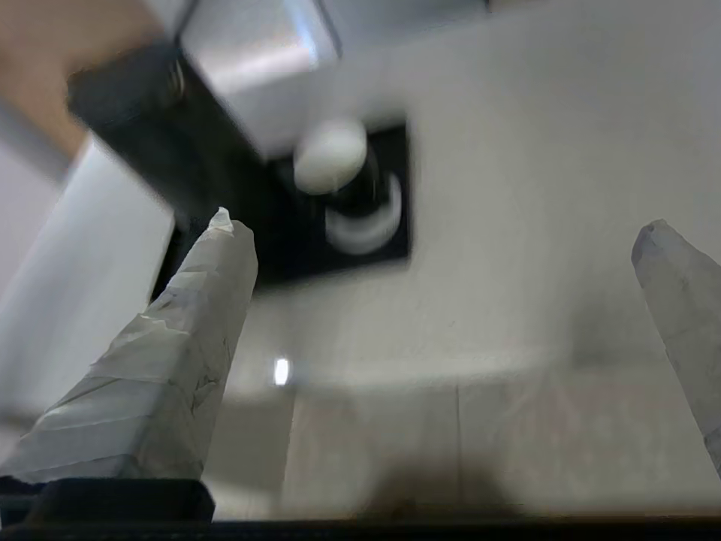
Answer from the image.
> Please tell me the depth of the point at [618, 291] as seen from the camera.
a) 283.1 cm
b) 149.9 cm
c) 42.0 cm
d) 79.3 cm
c
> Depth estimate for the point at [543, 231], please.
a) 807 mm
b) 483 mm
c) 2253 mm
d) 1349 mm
b
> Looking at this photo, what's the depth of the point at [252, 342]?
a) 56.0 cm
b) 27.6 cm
a
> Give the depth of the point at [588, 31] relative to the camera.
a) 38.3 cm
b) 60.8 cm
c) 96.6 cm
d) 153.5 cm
b
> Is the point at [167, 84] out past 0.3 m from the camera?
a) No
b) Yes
b
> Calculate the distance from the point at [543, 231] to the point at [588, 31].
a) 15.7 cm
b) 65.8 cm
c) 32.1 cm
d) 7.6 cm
c
